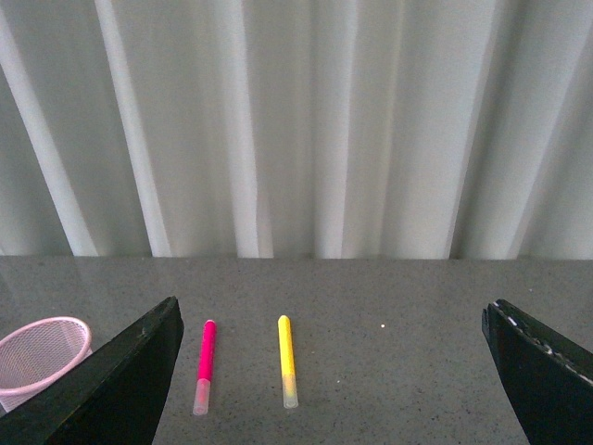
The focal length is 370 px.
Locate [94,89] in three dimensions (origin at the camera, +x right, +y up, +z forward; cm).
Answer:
(-30.6, 20.9, 55.5)

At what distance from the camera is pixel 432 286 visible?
579 millimetres

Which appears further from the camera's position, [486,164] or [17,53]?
[486,164]

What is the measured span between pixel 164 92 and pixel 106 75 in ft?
0.33

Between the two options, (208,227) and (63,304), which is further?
(208,227)

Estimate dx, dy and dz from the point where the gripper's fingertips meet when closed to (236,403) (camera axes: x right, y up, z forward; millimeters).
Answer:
(-73, -170, 300)

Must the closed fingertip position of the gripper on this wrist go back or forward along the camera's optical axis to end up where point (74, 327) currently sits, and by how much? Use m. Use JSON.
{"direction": "forward", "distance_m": 0.266}

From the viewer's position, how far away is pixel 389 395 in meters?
0.41

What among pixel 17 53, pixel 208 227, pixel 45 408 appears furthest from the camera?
pixel 208 227

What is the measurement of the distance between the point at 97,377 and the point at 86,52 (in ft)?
1.96

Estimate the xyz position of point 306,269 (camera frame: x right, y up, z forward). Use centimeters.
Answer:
(1.6, -7.1, 62.2)

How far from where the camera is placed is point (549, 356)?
0.07 m

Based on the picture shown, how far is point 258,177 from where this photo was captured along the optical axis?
0.57m

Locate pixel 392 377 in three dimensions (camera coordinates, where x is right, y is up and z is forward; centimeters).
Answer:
(11.2, -17.6, 42.9)

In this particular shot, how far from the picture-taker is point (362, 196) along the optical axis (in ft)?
2.01

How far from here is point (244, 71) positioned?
0.49 m

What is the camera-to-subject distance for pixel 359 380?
0.42 metres

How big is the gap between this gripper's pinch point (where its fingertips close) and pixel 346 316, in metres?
0.44

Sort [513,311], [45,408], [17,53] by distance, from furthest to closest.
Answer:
[17,53]
[513,311]
[45,408]

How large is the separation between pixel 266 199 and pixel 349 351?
0.27m

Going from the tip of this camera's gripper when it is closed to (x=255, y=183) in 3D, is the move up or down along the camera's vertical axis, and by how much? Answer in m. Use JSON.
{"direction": "up", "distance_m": 0.090}

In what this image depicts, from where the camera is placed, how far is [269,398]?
406 mm

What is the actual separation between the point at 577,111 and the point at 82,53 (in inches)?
28.10

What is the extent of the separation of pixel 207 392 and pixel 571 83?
23.51 inches

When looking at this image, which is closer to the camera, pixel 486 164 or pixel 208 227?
pixel 486 164

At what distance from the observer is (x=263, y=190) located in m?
0.58

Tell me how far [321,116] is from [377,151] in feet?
0.35
